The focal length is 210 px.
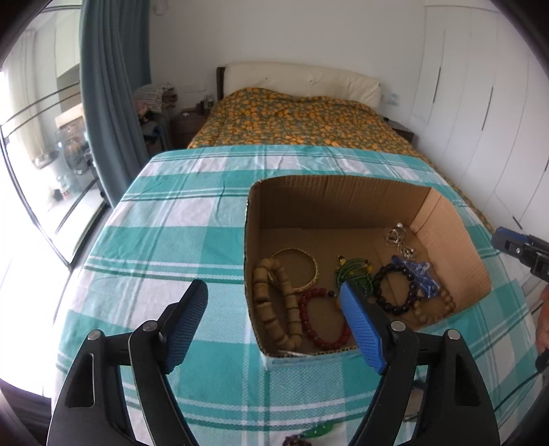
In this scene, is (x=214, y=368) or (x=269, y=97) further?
(x=269, y=97)

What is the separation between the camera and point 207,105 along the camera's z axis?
1973 millimetres

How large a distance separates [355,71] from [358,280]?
2469 millimetres

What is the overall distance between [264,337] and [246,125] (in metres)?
1.62

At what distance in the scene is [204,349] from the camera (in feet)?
0.63

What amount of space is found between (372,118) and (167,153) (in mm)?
1994

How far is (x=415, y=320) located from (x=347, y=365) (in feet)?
0.35

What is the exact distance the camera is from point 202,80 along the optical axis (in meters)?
1.77

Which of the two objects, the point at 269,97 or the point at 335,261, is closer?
the point at 335,261

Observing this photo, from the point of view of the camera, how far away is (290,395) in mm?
160

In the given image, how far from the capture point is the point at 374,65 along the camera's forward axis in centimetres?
166.4

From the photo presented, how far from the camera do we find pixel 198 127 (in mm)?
1953

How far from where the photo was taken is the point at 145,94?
4.935 ft

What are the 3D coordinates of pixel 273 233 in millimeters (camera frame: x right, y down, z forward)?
(1, 9, 305)

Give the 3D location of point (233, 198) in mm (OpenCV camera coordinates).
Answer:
(-71, -52, 374)

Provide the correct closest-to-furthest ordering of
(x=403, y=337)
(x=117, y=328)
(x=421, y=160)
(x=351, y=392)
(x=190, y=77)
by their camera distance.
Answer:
(x=403, y=337) < (x=351, y=392) < (x=117, y=328) < (x=421, y=160) < (x=190, y=77)

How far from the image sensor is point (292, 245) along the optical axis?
29.2cm
